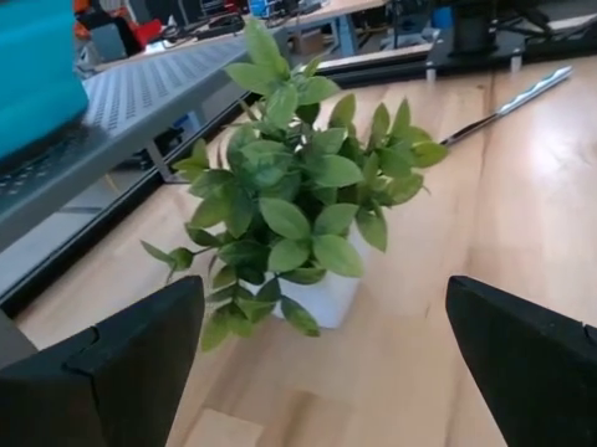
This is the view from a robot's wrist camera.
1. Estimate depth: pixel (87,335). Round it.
7 centimeters
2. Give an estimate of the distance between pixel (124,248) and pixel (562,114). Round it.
47 centimeters
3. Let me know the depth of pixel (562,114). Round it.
41 centimeters
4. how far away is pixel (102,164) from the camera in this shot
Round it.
20 centimeters
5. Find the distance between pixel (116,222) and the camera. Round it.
48 centimeters
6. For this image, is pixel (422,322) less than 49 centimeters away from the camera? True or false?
true
